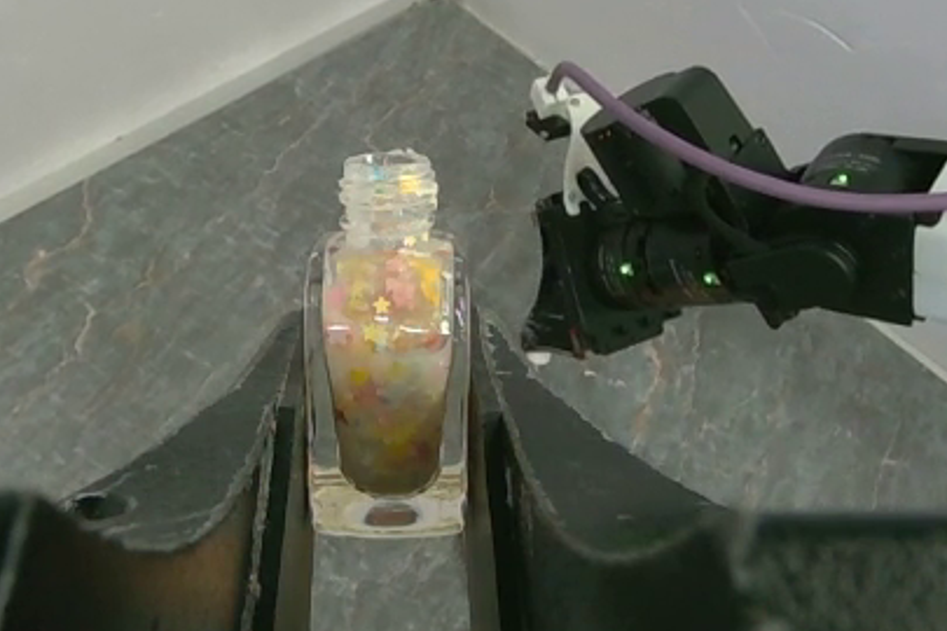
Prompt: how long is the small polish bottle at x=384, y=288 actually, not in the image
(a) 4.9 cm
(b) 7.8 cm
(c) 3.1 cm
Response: a

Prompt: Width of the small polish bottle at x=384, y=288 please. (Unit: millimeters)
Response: 19 mm

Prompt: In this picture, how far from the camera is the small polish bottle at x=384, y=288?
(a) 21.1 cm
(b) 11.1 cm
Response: b

